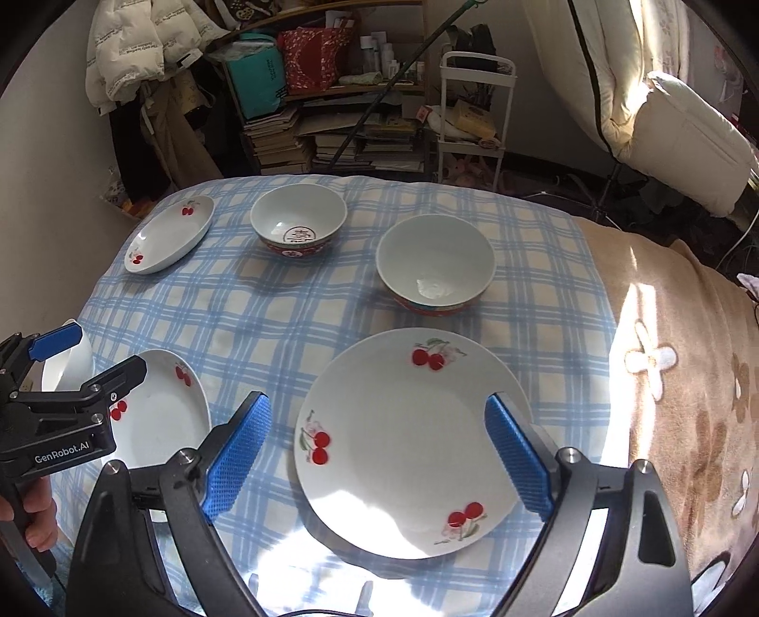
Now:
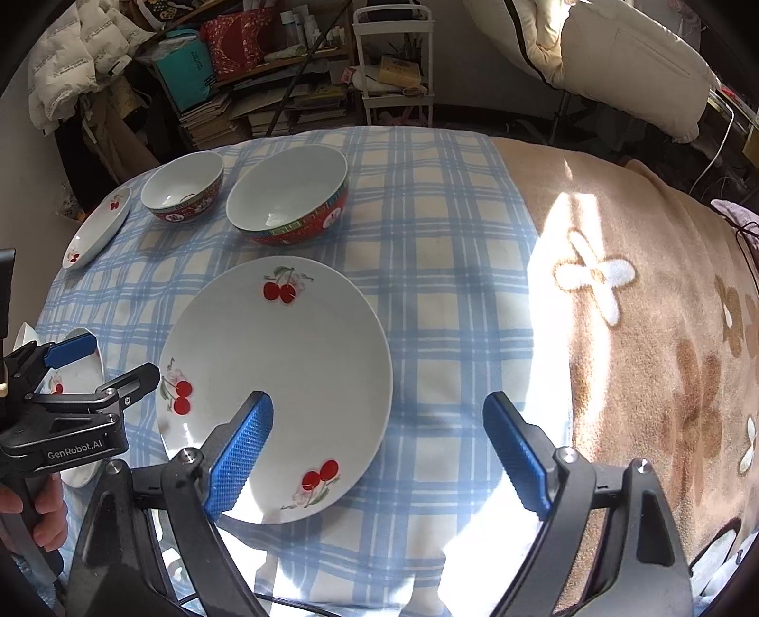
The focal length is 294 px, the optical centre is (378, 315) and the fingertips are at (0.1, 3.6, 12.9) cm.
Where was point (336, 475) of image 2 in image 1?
[482, 514]
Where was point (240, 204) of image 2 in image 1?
[389, 265]
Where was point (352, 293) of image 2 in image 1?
[501, 370]
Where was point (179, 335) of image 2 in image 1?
[323, 389]
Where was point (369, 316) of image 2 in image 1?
[516, 390]
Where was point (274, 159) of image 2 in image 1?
[415, 222]
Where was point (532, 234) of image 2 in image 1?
[613, 326]
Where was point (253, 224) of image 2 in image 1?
[408, 291]
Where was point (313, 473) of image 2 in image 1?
[458, 513]
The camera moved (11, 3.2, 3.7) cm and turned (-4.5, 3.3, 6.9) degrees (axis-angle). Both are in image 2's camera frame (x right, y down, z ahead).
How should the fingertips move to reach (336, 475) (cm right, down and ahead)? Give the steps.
Match in image 1: (482, 514)
Lens distortion: too large to triangulate
Depth by eye ≈ 15.2 cm
Right of the camera ≈ -2.5 cm
Down from the camera ≈ 9.4 cm
Offset = (right, down, depth) - fingertips = (-2.5, 9.4, 15.2) - (0.1, 3.6, 12.9) = (-2.6, 5.8, 2.3) cm
Between the fingers? no
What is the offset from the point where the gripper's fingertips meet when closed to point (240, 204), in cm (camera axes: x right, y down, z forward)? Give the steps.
Match in image 1: (389, 265)
Lens distortion: too large to triangulate
Depth by eye ≈ 23.0 cm
Right of the camera ≈ -12.5 cm
Down from the camera ≈ -9.9 cm
Offset = (right, down, depth) - fingertips = (-12.5, -9.9, 23.0) - (0.1, 3.6, 12.9) = (-12.6, -13.5, 10.1) cm
Between the fingers? no
